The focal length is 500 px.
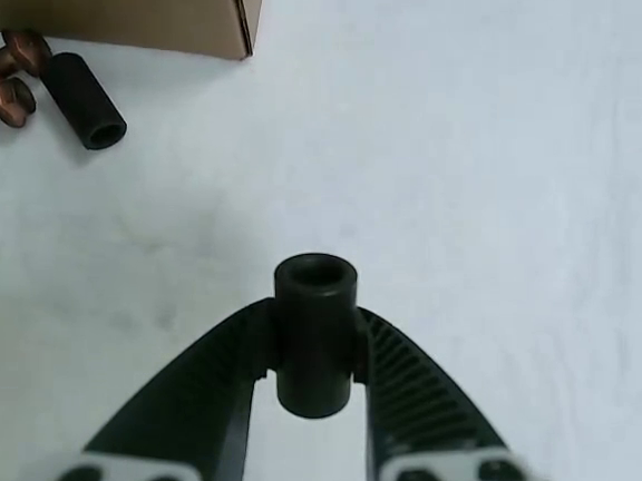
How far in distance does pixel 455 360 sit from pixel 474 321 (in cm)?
1.7

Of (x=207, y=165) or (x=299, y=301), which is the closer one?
(x=299, y=301)

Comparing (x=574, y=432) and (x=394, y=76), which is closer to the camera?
(x=574, y=432)

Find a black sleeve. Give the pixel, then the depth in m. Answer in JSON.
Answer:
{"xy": [315, 352], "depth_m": 0.123}

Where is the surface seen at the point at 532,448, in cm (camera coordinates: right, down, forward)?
(7.8, 7.6, 18.3)

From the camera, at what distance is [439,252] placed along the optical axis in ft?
0.652

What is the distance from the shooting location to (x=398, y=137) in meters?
0.209

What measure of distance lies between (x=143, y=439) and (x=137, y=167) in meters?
0.144

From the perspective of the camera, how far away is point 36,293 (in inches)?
7.67

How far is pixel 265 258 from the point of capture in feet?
0.650

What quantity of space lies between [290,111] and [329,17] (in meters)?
0.047

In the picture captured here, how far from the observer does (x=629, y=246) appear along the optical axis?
0.198m

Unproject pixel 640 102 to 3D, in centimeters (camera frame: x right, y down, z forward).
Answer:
(13.5, -5.8, 21.2)

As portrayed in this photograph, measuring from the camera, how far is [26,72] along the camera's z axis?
0.695 feet

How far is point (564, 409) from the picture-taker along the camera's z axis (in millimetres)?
186

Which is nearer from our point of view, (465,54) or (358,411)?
(358,411)

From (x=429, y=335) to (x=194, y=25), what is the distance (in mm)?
150

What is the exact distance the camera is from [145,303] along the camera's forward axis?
0.637 ft
